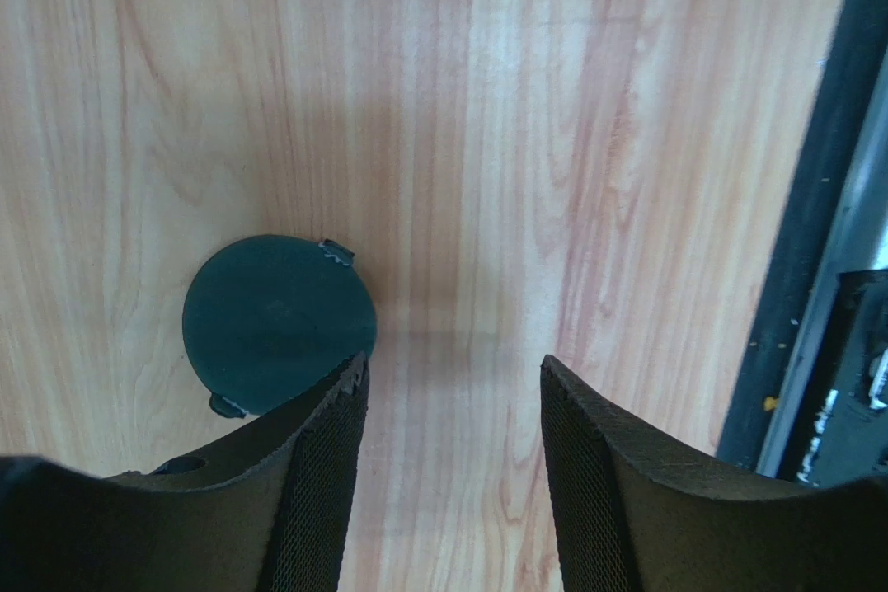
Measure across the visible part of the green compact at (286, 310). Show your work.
Real size ~ 5.2 cm
Edges: (188, 357), (359, 276)
Size in pixels = sqrt((359 - 188)**2 + (357 - 276)**2) = 189 px
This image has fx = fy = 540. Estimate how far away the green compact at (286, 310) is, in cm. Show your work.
Distance = focal length * real size / size in pixels = 540 * 5.2 / 189 = 14.9 cm
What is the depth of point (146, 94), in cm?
13.1
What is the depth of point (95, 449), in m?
0.160
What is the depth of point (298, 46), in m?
0.132
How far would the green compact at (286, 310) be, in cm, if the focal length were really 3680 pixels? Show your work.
Distance = focal length * real size / size in pixels = 3680 * 5.2 / 189 = 101.2 cm
